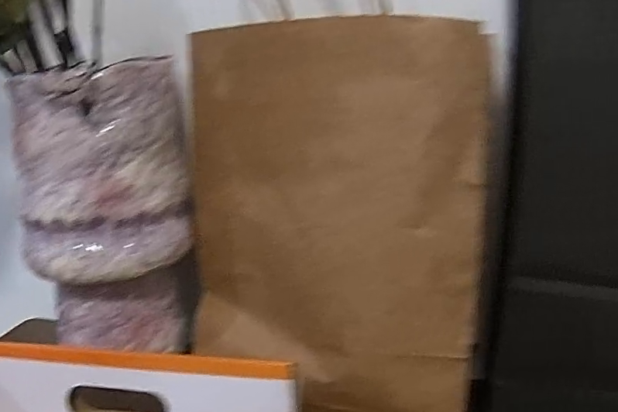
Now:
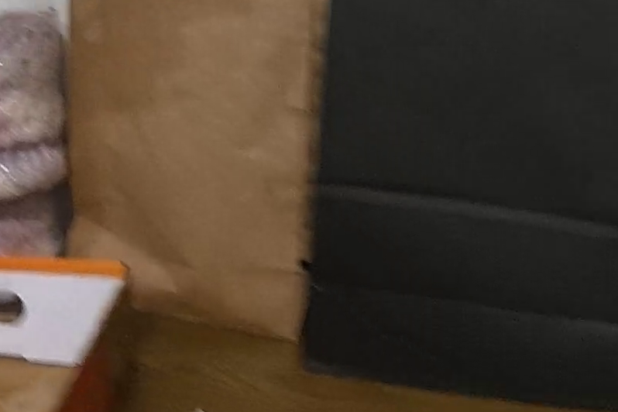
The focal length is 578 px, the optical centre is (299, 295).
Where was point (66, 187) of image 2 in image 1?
[191, 260]
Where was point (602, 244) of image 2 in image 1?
out of view
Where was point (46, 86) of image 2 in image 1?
[169, 147]
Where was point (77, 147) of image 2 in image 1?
[206, 216]
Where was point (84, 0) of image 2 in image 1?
[209, 49]
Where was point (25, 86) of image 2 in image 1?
[148, 148]
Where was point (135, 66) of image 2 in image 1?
[278, 129]
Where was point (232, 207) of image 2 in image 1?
[398, 291]
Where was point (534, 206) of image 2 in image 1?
out of view
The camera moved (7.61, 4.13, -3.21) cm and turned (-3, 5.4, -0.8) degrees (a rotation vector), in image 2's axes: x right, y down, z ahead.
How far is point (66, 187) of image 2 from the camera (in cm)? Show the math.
Match in image 1: (191, 260)
Lens distortion: too large to triangulate
Depth ~ 46.9 cm
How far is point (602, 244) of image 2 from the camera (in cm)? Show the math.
Match in image 1: out of view, so can't triangulate
Depth ~ 31.7 cm
